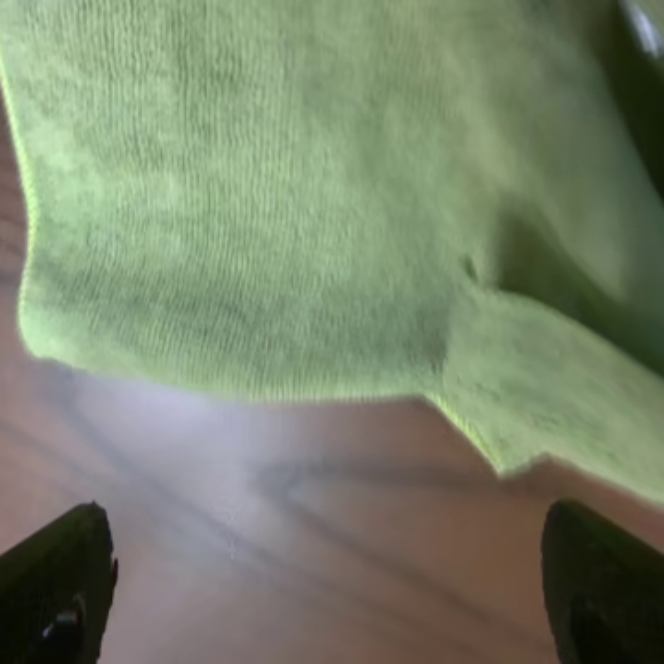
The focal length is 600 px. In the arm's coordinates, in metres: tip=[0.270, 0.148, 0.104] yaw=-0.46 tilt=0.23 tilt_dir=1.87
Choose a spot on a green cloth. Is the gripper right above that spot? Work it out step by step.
Green cloth: at (382, 200)
Going straight down, the gripper lands at: (370, 352)
Offset right in the picture ≈ 0.002 m
Offset up in the picture ≈ 0.049 m
Picture right, in the arm's axes = (cos(yaw), sin(yaw)) = (cos(-0.46), sin(-0.46)) = (0.896, -0.444)
Picture up, in the arm's axes = (-sin(yaw), cos(yaw)) = (0.444, 0.896)
Move = offset right × picture right + offset up × picture up = 0.002 × (0.896, -0.444) + 0.049 × (0.444, 0.896) = (0.024, 0.043) m
Target = tip + move = (0.270, 0.148) + (0.024, 0.043) = (0.294, 0.191) m
Distance to move = √(0.024² + 0.043²) = 0.049 m
Lined up (within 0.02 m)? 0.049 ≥ 0.02, so no
